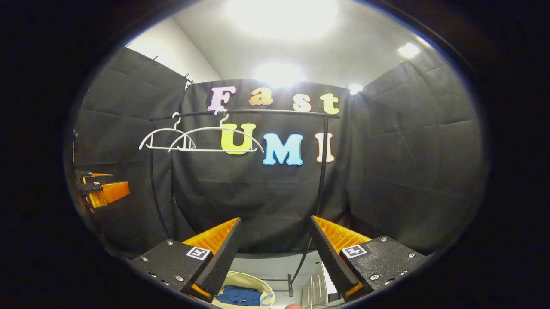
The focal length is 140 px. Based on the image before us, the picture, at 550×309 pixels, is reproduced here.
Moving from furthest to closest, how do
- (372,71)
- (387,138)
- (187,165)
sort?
(372,71) → (187,165) → (387,138)

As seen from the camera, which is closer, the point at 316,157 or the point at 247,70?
the point at 316,157

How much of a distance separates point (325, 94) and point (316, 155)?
757 millimetres

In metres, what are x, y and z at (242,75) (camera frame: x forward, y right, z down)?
(2.641, -0.781, -2.216)

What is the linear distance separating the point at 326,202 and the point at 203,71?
10.761ft

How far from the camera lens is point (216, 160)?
1.04 m

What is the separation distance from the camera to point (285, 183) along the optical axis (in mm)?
1089

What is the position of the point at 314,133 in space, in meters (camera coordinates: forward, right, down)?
(1.184, 0.349, -0.250)

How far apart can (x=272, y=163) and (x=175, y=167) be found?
2.807 feet

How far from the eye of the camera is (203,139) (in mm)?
1110

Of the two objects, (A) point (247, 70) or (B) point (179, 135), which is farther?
(A) point (247, 70)

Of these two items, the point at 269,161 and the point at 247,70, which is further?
the point at 247,70

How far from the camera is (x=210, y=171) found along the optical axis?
1015mm

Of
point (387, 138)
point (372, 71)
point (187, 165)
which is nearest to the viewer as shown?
point (387, 138)

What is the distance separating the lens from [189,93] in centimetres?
110.5

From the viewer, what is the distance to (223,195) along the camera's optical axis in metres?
1.00

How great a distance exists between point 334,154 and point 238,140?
0.86 m

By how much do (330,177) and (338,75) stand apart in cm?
273.2

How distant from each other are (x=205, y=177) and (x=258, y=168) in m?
0.45

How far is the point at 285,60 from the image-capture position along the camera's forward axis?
6.930 feet

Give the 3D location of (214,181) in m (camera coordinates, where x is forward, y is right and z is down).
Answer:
(1.006, -0.493, 0.214)

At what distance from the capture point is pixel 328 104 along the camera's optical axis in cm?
121.6

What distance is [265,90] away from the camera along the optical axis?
1.20m
